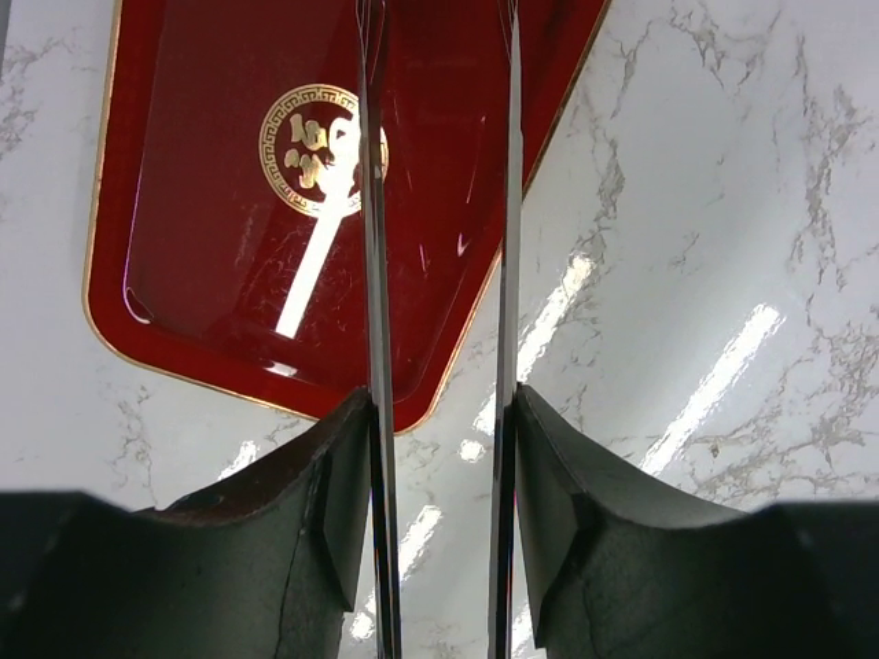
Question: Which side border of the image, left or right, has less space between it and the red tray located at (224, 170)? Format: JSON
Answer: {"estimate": "left"}

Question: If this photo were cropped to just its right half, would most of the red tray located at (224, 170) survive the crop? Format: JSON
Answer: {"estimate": "no"}

